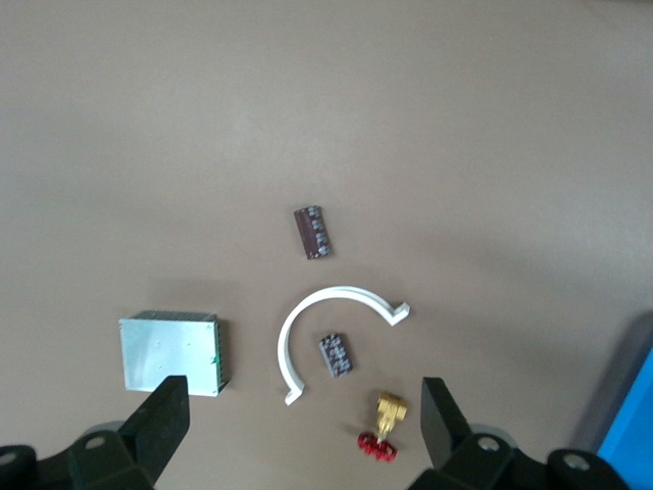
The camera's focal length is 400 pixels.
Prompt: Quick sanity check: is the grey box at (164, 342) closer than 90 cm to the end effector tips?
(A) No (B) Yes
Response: B

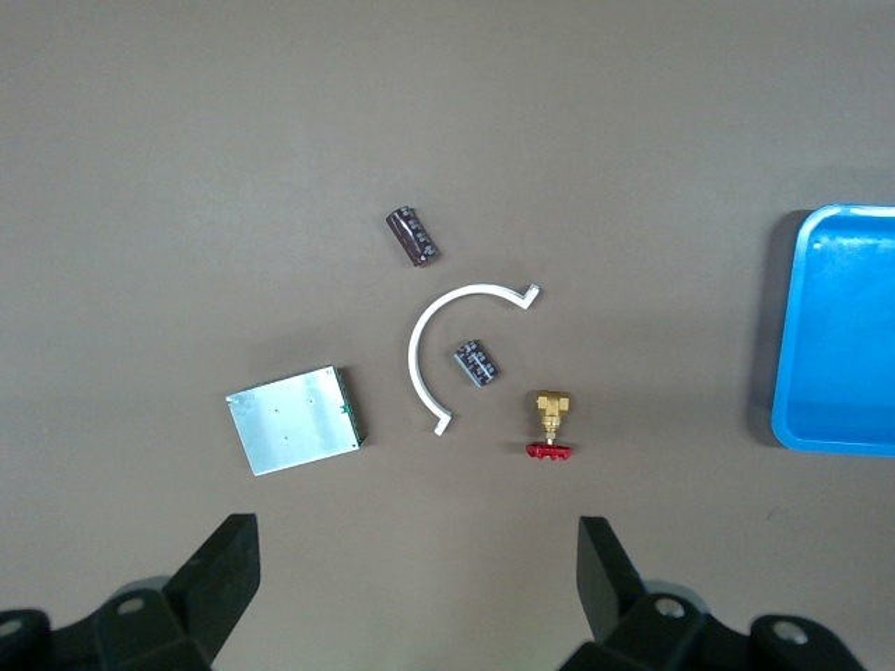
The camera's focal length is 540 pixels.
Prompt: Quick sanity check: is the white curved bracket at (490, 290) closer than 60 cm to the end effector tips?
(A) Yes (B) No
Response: A

